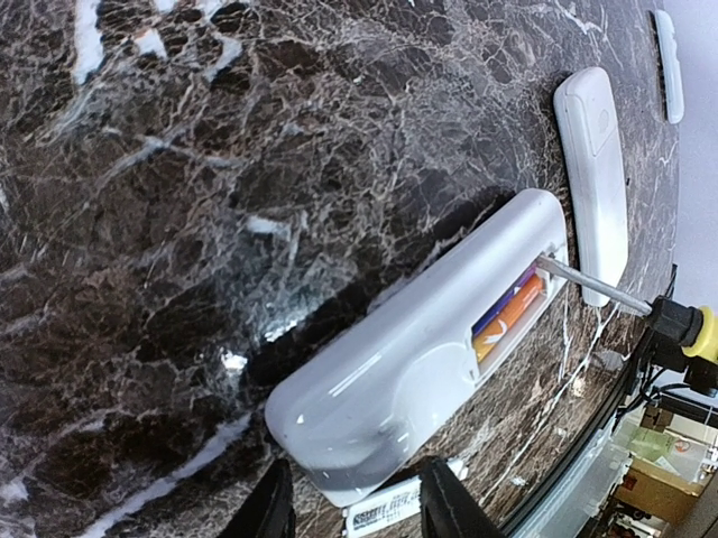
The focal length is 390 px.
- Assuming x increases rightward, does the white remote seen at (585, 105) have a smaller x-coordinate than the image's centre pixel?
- No
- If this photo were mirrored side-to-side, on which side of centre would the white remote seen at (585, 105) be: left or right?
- Left
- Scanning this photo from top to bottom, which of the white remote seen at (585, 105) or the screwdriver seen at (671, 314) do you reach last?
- The screwdriver
